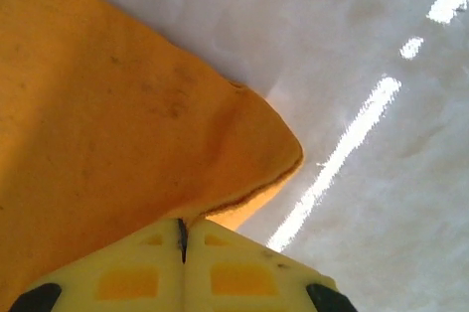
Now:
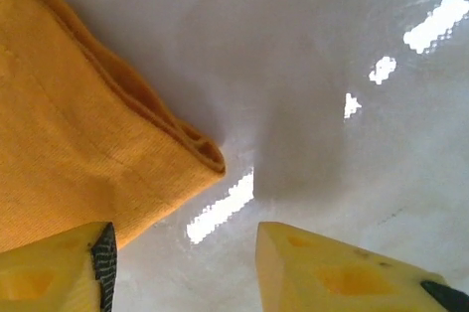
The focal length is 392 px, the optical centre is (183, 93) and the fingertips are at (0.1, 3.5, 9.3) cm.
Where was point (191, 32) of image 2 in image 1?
[221, 30]
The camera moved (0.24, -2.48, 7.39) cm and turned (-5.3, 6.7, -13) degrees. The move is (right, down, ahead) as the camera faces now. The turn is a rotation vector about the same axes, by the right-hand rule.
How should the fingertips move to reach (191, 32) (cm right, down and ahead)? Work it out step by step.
Same point in image 1: (221, 30)
Lens distortion: small
With the camera's turn undone = (221, 30) rotated by (5.3, -6.7, 13) degrees = (193, -2)
Parallax in y = -2 - 32 = -34 px
Pixels from centre = -2 - 93 = -95 px
Depth = (focal length * move down - pixels from centre * move ahead) / parallax = (392 * (-2.48) - (-95) * 7.39) / (-34) = (-972.16 - (-702.05)) / (-34) = -270.11 / (-34) = 7.9 cm
Right of the camera = (x - centre x) * depth / focal length = (191 - 183) * 7.9 / 392 = 0.2 cm
Down from the camera = (y - centre y) * depth / focal length = (32 - 93) * 7.9 / 392 = -1.2 cm
Offset = (right, down, depth) - fingertips = (0.2, -1.2, 7.9) - (0.1, 3.5, 9.3) = (0.1, -4.7, -1.4) cm
Would closing now pinch that exact spot? no
